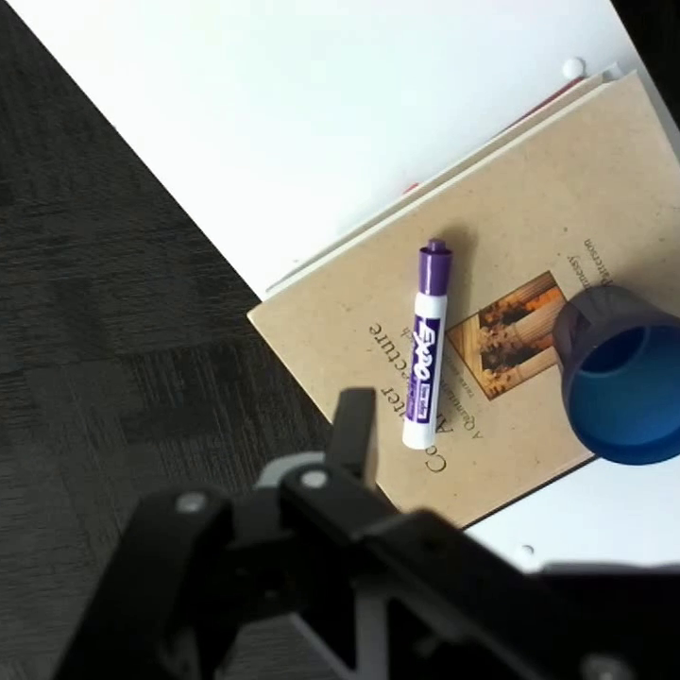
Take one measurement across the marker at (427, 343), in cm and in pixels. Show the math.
Real span ~ 12.1 cm
Endpoints: (418, 448), (436, 240)
Span in pixels = sqrt((436 - 418)**2 + (448 - 240)**2) = 209 px
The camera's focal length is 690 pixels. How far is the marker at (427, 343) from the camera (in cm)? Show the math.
Distance from the camera = focal length * real span / span in pixels = 690 * 12.1 / 209 = 39.9 cm
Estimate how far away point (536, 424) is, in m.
0.420
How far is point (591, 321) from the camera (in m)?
0.337
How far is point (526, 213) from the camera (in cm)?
37.2
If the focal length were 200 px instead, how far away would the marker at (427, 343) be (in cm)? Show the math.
Distance from the camera = focal length * real span / span in pixels = 200 * 12.1 / 209 = 11.6 cm
